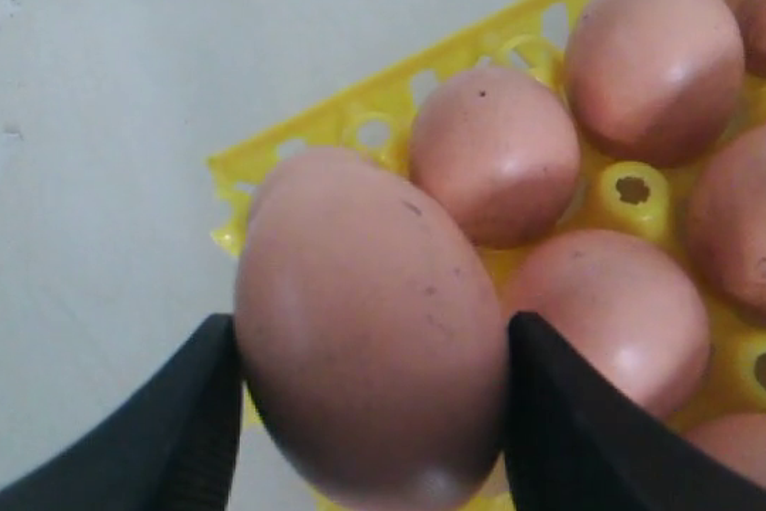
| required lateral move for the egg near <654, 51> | right |
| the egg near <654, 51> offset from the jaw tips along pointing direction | 0.060 metres |
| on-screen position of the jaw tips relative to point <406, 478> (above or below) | above |
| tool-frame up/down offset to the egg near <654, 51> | up: 0.042 metres |
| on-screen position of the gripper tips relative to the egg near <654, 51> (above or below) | below |
